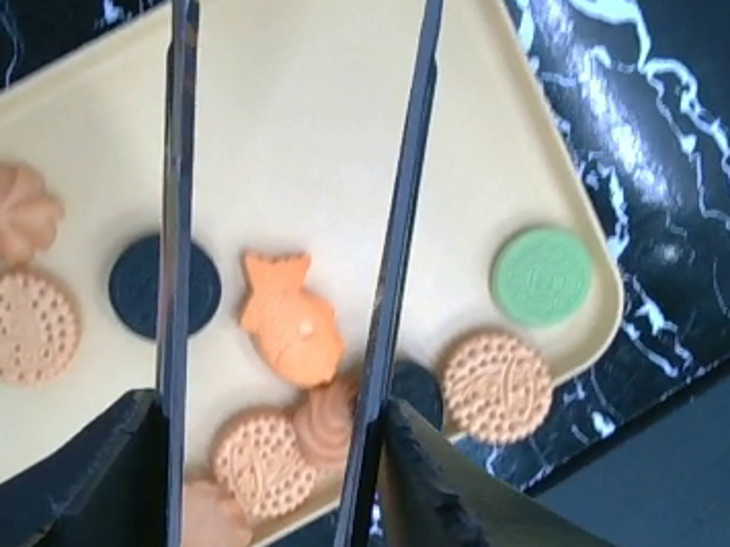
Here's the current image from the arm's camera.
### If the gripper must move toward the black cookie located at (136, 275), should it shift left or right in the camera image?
Left.

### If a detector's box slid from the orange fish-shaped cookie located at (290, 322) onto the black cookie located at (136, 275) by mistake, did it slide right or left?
Left.

